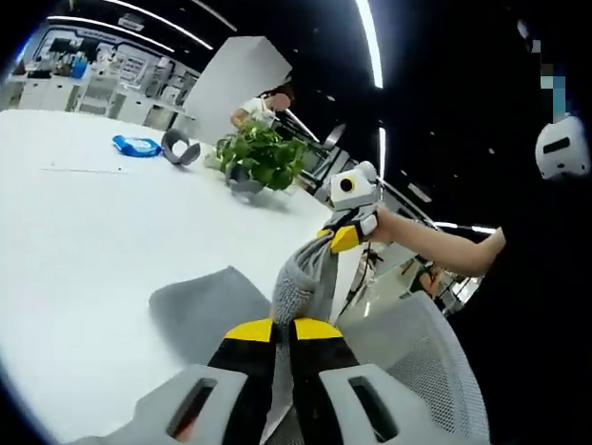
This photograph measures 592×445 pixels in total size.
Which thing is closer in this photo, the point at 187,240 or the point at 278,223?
the point at 187,240

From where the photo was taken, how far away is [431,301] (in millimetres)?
271

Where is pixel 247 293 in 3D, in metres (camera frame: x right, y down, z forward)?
(-0.080, 0.119, 0.316)

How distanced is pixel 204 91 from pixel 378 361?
400.0cm

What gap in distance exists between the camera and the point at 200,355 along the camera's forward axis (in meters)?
0.170

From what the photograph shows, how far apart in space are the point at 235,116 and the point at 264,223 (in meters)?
1.372

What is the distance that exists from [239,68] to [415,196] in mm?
5433

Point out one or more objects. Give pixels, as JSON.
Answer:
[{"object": "wide white counter", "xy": [79, 223]}, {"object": "grey terry-cloth towel", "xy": [300, 270]}]

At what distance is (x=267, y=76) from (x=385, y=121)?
2456 mm

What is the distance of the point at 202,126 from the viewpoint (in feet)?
9.107

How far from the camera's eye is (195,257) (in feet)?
1.016

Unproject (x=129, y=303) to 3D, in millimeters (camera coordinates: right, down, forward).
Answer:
(-191, 93, 159)

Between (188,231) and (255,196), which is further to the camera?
(255,196)

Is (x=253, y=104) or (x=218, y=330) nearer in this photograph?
(x=218, y=330)

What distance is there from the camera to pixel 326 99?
13.065 feet

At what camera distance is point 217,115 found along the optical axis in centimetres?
281.0

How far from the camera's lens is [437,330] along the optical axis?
208mm

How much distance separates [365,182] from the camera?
324 mm
